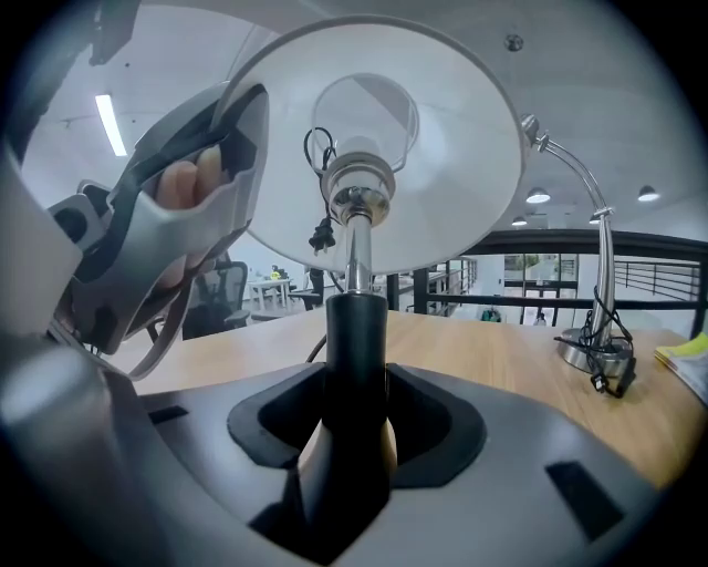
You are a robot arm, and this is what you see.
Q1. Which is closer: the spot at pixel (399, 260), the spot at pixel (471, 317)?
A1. spot at pixel (399, 260)

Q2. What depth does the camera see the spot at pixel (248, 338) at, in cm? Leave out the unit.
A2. 39.5

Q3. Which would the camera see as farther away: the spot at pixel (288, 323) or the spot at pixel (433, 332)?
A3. spot at pixel (288, 323)

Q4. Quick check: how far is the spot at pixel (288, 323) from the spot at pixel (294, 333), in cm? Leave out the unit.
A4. 9.7

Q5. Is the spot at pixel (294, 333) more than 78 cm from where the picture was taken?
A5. No.

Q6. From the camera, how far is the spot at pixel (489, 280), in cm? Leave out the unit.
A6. 593.6

